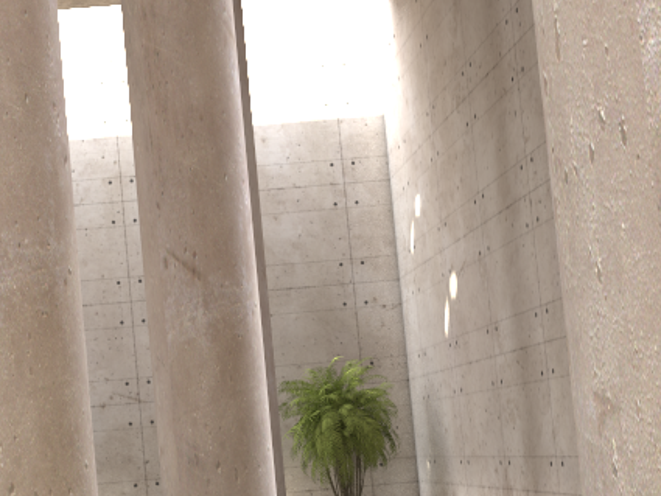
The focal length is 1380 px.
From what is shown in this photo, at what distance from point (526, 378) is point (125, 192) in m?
11.2

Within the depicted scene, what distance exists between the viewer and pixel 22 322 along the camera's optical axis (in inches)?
267

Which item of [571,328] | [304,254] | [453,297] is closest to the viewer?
[571,328]

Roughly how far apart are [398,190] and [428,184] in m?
2.69

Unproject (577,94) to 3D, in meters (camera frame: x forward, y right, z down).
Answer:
(3.32, 0.56, -0.35)

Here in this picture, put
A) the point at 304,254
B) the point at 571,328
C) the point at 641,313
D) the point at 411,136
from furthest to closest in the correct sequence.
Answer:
the point at 304,254 → the point at 411,136 → the point at 571,328 → the point at 641,313

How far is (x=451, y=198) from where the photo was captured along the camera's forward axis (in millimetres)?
24415

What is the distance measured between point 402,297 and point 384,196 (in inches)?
85.1

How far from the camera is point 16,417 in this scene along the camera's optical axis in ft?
21.9

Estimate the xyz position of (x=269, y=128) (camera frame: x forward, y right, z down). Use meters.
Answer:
(29.37, -1.29, -2.50)

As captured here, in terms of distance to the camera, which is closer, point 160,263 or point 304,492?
point 160,263

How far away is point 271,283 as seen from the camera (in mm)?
28886

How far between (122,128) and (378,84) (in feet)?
18.0

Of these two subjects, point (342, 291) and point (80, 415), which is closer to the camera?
point (80, 415)

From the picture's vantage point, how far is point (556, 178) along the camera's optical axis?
3.44 m

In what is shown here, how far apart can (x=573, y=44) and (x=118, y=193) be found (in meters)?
25.9

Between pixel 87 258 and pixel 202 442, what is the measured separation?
64.6 ft

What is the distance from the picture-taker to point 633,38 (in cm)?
320

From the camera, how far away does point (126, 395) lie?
28107 millimetres

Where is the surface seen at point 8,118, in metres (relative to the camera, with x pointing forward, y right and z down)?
(6.92, -1.62, -0.66)

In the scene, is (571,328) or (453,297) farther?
(453,297)

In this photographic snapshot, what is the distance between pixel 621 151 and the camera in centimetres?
321

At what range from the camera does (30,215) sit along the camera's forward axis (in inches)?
271
